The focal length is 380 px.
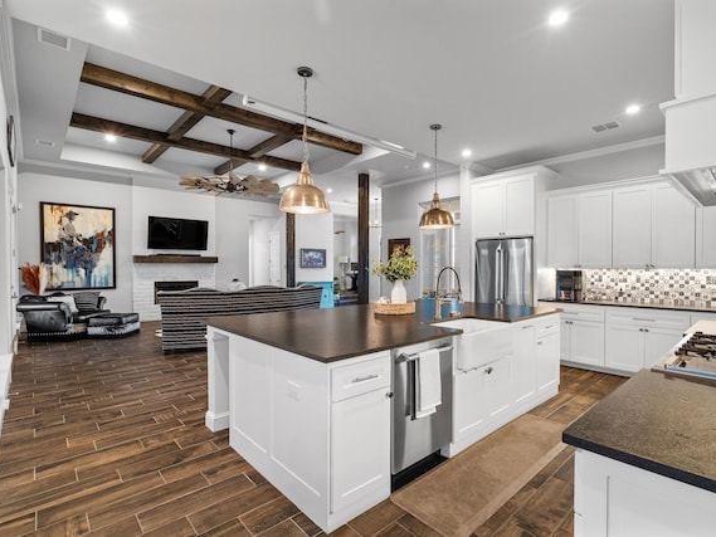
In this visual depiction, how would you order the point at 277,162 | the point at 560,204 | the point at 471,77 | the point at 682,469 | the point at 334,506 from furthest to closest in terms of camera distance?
1. the point at 277,162
2. the point at 560,204
3. the point at 471,77
4. the point at 334,506
5. the point at 682,469

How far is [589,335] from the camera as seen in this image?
4.66 metres

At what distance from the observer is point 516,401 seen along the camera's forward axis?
322 cm

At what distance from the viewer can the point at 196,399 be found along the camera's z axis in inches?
149

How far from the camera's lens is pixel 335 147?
6.16 meters

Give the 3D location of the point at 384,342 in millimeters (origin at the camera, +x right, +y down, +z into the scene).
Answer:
(152, 417, 2149)

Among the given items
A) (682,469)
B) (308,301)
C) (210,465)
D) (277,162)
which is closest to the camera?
(682,469)

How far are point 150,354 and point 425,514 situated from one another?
4826 millimetres

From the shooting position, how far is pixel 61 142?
6.04 m

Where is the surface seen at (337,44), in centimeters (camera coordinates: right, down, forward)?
(-14, -161, 278)

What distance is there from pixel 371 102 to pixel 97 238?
7031 millimetres

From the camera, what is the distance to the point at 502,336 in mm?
2884

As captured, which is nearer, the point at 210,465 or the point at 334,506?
the point at 334,506

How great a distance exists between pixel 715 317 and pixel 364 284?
5.18m

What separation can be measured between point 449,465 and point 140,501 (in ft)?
6.07

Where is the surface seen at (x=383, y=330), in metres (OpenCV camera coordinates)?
(0.17, 0.41, 2.56)

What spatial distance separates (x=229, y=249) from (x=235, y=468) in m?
8.08

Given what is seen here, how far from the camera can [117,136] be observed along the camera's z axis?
6.45 m

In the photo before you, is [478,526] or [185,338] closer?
[478,526]

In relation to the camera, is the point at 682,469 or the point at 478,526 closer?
the point at 682,469

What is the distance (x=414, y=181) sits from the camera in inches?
292

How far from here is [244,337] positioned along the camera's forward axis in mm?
2521

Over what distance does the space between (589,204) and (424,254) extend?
3.07 meters
